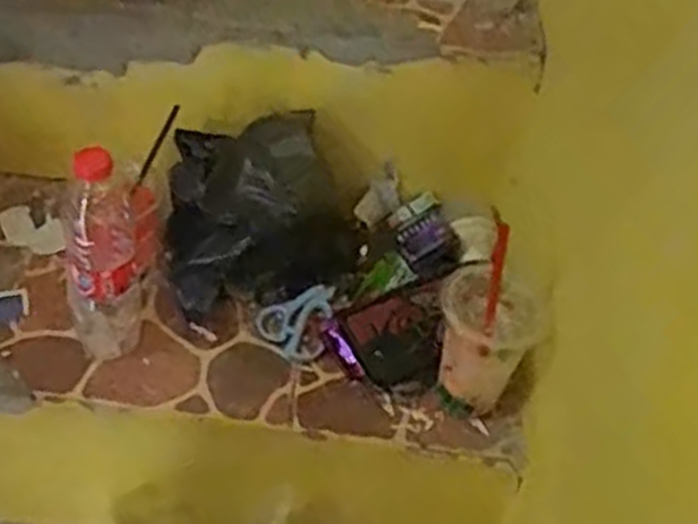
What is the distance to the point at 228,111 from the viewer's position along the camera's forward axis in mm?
958

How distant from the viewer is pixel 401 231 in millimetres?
979

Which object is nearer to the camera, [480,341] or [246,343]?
[480,341]

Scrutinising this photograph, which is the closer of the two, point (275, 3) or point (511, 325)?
point (511, 325)

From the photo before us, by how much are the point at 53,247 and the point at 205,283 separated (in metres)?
0.207

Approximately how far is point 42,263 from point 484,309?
47.9 centimetres

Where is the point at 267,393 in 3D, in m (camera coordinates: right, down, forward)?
(-0.079, 0.125, 0.836)

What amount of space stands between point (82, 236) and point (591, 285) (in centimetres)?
51.6

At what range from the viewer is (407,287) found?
92.9 centimetres

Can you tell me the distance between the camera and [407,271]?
0.943m

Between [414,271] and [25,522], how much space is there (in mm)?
505

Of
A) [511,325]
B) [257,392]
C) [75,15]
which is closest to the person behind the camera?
[511,325]

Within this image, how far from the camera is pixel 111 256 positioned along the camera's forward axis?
0.795m

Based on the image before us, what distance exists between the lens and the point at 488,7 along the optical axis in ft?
3.155

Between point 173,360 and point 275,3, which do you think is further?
point 275,3

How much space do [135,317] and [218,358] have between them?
0.321ft

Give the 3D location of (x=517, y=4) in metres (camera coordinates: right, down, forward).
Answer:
(0.184, -0.283, 0.969)

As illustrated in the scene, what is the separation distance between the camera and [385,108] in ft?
3.106

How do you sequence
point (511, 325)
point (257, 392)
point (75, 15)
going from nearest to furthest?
point (511, 325), point (257, 392), point (75, 15)

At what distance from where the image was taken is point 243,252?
878 millimetres

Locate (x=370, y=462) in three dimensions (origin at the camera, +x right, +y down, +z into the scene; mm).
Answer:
(19, 198, 887)

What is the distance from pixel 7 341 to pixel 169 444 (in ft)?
0.629

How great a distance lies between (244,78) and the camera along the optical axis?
0.942m
